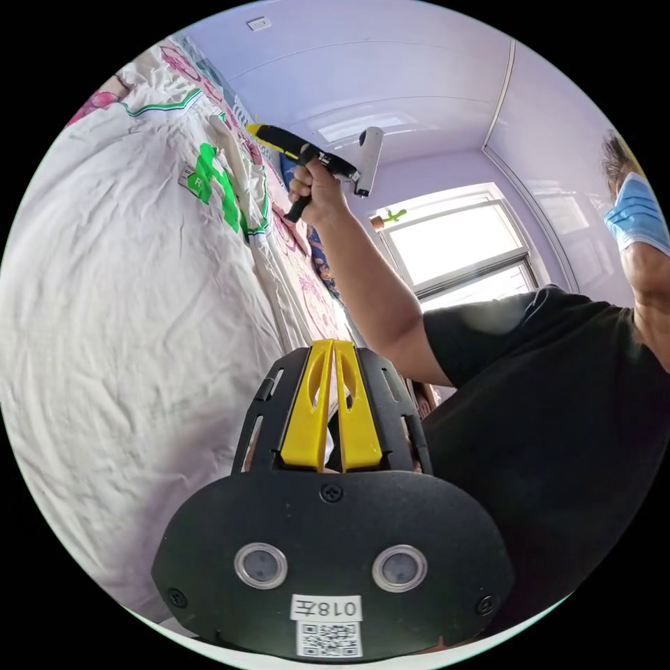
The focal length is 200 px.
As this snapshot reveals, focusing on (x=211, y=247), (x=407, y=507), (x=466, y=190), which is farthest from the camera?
(x=466, y=190)

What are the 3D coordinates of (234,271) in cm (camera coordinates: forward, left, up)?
(22.1, 13.1, 9.0)

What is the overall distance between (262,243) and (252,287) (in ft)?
0.37

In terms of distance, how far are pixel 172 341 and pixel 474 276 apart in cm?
225.6

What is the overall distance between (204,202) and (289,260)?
37.4cm

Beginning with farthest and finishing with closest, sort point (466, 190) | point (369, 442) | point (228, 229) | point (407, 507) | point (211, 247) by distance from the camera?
point (466, 190) > point (228, 229) > point (211, 247) > point (369, 442) > point (407, 507)

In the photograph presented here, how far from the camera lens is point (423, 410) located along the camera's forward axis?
3.858 ft

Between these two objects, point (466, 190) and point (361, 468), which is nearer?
point (361, 468)

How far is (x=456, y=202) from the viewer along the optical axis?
63.20 inches

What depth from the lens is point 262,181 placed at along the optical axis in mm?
417

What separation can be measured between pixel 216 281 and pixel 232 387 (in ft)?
0.37

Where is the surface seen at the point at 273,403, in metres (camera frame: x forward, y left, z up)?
(0.080, 0.028, -0.026)

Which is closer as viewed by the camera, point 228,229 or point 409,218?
point 228,229

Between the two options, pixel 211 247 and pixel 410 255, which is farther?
pixel 410 255

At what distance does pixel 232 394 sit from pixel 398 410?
0.14 metres

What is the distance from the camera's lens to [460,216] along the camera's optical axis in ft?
5.21

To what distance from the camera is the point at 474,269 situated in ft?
5.22

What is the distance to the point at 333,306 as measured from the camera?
101.3 centimetres

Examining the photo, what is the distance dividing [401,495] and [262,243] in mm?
381

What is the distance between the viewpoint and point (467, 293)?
173.0 centimetres

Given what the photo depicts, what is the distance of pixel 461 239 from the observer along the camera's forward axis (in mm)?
1610

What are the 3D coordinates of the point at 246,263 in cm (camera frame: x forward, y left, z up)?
(26.9, 14.0, 12.1)

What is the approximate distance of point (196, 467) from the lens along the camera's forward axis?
0.306 ft
